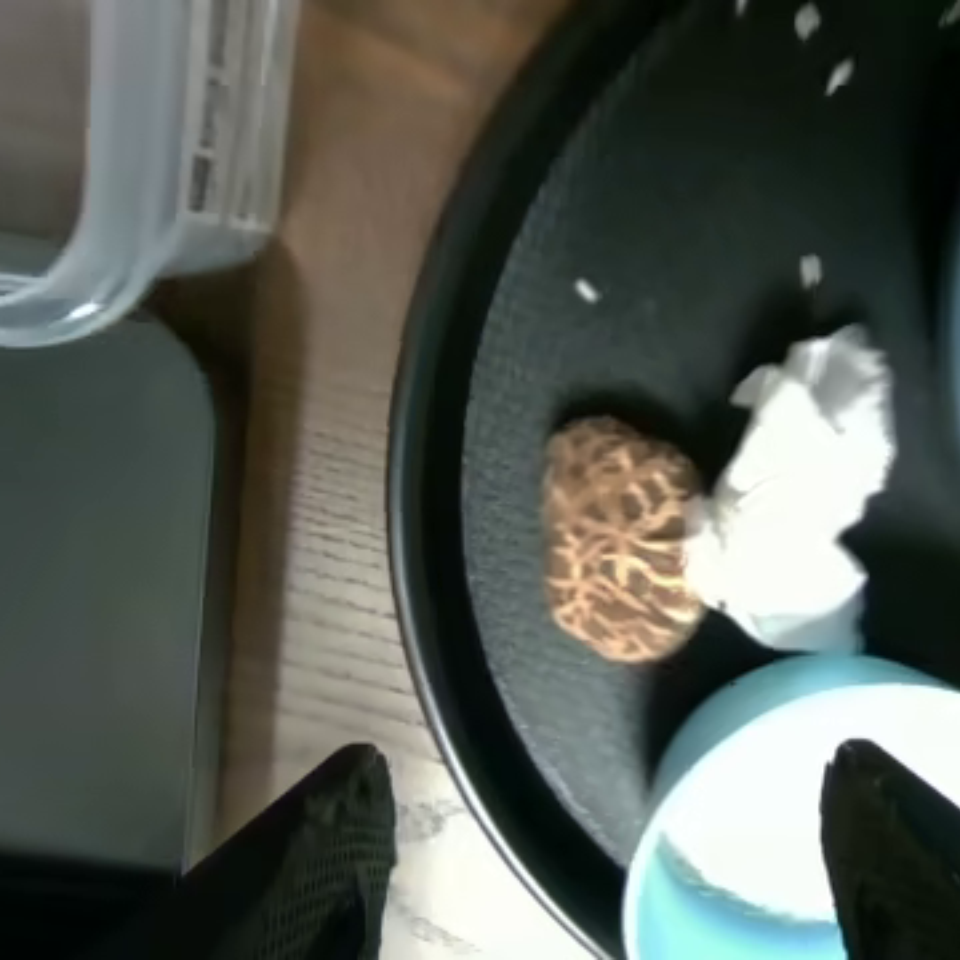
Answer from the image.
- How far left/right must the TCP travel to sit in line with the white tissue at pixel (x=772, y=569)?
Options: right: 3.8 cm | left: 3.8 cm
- right: 3.8 cm
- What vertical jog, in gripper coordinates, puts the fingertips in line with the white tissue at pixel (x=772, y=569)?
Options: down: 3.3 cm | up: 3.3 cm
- down: 3.3 cm
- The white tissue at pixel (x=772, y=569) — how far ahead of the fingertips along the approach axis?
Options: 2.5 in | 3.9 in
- 3.9 in
